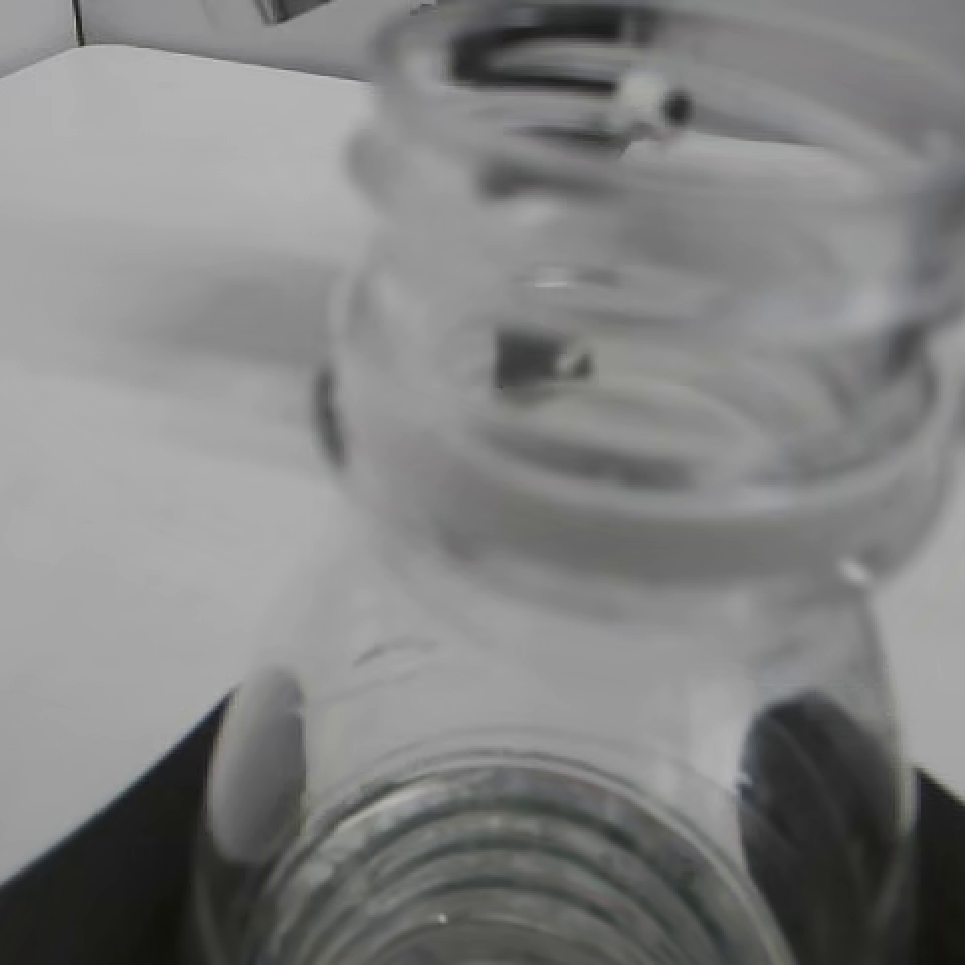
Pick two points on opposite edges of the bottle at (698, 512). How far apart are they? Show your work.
Actual span ≈ 17.6 cm
Opposite edges: (334, 468), (919, 540)
Span in the image = √((919 − 334)² + (540 − 468)²) = 589 px
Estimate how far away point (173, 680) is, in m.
0.227
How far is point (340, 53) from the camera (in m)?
0.611
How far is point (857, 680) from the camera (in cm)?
24.8
